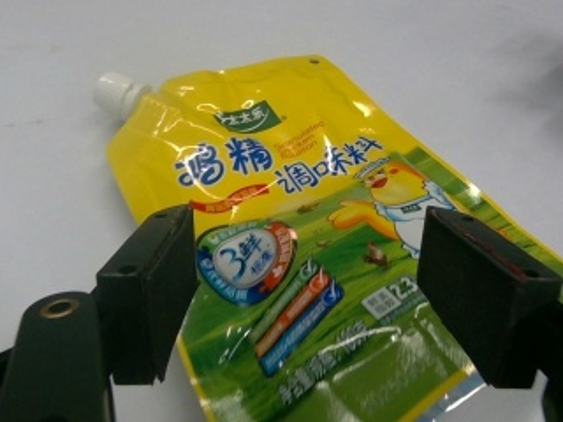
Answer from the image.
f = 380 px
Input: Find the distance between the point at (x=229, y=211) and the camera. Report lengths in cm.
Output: 16.7
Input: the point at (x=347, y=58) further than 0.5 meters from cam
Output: No.
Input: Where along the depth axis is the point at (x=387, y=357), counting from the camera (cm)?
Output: 10.5
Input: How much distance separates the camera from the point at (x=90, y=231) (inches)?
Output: 6.4
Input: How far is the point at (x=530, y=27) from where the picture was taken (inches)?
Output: 12.3
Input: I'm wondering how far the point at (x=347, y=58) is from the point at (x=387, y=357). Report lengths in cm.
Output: 21.2
